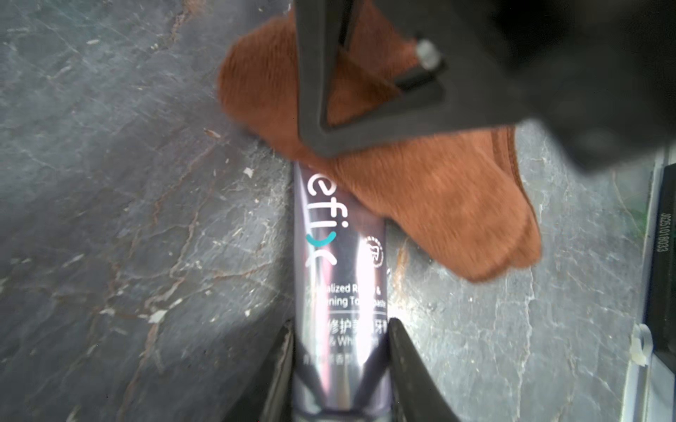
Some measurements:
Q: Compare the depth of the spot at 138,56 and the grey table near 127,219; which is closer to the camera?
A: The grey table near 127,219, it seems.
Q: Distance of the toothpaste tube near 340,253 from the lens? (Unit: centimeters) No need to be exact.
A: I'd estimate 9 centimeters.
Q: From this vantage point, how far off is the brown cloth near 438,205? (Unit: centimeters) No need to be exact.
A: 10 centimeters, roughly.
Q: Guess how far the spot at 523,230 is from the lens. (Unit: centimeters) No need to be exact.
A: I'd say 10 centimeters.
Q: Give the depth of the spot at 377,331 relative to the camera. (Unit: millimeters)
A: Roughly 83 millimeters from the viewpoint.
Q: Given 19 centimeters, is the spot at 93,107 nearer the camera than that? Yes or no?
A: Yes
